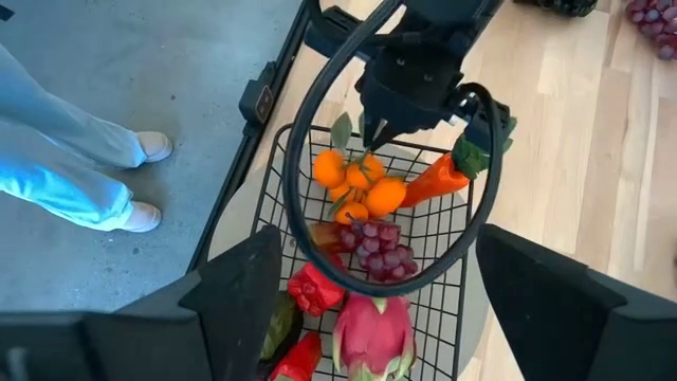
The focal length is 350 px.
(1) OK, so which way does the red pepper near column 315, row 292 need to be slid to line up with the gripper, left or right in this view?
Solution: right
(2) Toward the red pepper: must the basket near column 434, row 221 shift left or right in the frame?
Solution: left
(3) In the picture, does the pink dragon fruit near column 374, row 348 sit to the left or to the right of the jaws of the gripper?
Solution: right
